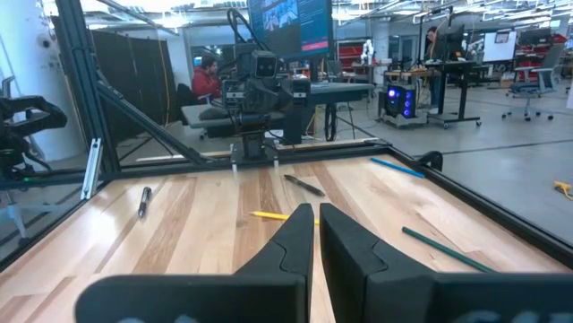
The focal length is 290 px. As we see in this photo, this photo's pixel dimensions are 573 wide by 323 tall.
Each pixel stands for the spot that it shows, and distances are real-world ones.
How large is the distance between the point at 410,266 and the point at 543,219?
8.613 feet

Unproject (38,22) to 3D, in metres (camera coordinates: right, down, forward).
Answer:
(-2.872, -1.626, 3.344)

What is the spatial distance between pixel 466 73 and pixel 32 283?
5119 millimetres

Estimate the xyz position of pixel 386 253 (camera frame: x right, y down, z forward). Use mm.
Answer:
(23, 21, 67)

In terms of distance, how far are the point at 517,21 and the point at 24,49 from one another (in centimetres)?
680.6

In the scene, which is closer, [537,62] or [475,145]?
[475,145]

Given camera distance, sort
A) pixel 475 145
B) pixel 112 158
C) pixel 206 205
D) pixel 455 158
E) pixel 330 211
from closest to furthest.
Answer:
pixel 330 211 < pixel 206 205 < pixel 112 158 < pixel 455 158 < pixel 475 145

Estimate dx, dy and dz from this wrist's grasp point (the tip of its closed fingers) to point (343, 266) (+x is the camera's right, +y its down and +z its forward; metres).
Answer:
(0.004, 0.007, -0.037)

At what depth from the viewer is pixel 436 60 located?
4340 millimetres

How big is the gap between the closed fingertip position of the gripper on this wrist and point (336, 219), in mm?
20

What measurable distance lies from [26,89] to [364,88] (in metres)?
4.01

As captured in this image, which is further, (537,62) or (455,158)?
(537,62)

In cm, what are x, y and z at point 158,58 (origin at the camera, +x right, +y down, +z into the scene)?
(-196.1, -159.1, 440.5)

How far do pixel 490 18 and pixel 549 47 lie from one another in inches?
40.17

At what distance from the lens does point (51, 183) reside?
2.377 feet

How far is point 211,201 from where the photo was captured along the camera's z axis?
1.892 ft

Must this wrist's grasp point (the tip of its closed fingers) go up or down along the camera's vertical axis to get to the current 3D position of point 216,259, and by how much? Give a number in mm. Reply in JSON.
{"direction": "down", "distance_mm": 114}

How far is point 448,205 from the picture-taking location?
507 mm

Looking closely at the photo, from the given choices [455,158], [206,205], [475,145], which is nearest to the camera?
[206,205]

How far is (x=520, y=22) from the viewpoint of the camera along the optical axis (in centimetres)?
454.5

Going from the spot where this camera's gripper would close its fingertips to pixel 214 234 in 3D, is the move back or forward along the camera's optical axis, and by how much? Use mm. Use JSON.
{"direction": "forward", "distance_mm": 351}

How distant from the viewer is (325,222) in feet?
0.29

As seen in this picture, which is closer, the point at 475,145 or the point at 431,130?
the point at 475,145

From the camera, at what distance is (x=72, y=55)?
629 mm

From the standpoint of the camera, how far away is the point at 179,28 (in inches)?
172.06

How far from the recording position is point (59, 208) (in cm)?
59.5

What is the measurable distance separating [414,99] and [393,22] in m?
1.39
